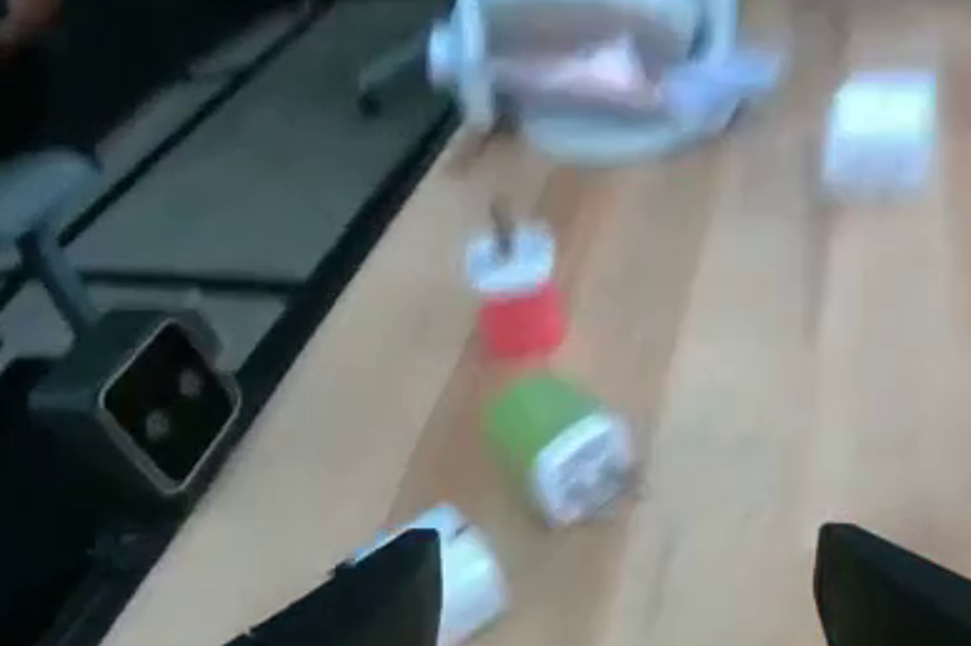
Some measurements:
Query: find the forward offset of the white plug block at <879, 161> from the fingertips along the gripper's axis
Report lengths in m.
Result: Around 0.238 m.
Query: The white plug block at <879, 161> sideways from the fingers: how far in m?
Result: 0.109 m to the right.
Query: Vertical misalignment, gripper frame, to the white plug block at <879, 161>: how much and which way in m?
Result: 0.043 m up.
